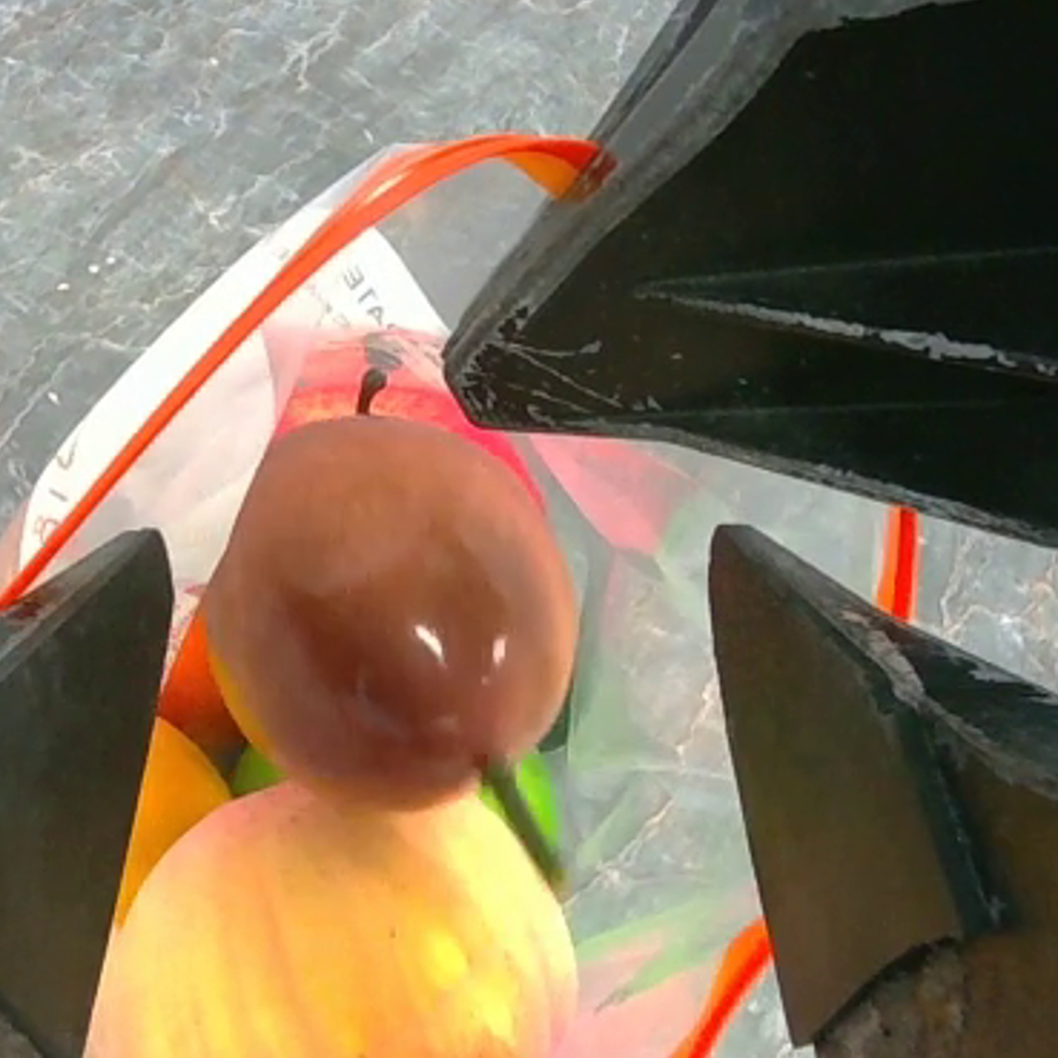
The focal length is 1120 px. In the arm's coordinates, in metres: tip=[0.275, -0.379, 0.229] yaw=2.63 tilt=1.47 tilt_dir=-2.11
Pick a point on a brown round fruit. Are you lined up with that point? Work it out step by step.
Brown round fruit: pixel (388, 609)
Going straight down, the gripper lands at: (435, 552)
Gap right in the picture ≈ -0.001 m
Gap up in the picture ≈ 0.000 m
Picture right, in the arm's axes = (cos(yaw), sin(yaw)) = (cos(2.63), sin(2.63)) = (-0.872, 0.490)
Picture up, in the arm's axes = (-sin(yaw), cos(yaw)) = (-0.490, -0.872)
Move = gap right · picture right + gap up · picture up = -0.001 · (-0.872, 0.490) + 0.000 · (-0.490, -0.872) = (0.001, 0.000) m
Goal = tip + move = (0.275, -0.379) + (0.001, 0.000) = (0.276, -0.379) m
Length of the move = √(0.001² + 0.000²) = 0.001 m
Lined up (within 0.02 m)? 0.001 < 0.02, so yes
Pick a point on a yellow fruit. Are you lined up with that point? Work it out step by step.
Yellow fruit: pixel (325, 947)
Going straight down, the gripper lands at: (435, 552)
Gap right in the picture ≈ -0.002 m
Gap up in the picture ≈ -0.041 m
Picture right, in the arm's axes = (cos(yaw), sin(yaw)) = (cos(2.63), sin(2.63)) = (-0.872, 0.490)
Picture up, in the arm's axes = (-sin(yaw), cos(yaw)) = (-0.490, -0.872)
Move = gap right · picture right + gap up · picture up = -0.002 · (-0.872, 0.490) + (-0.041) · (-0.490, -0.872) = (0.022, 0.035) m
Goal = tip + move = (0.275, -0.379) + (0.022, 0.035) = (0.297, -0.344) m
Length of the move = √(0.022² + 0.035²) = 0.041 m
Lined up (within 0.02 m)? 0.041 ≥ 0.02, so no
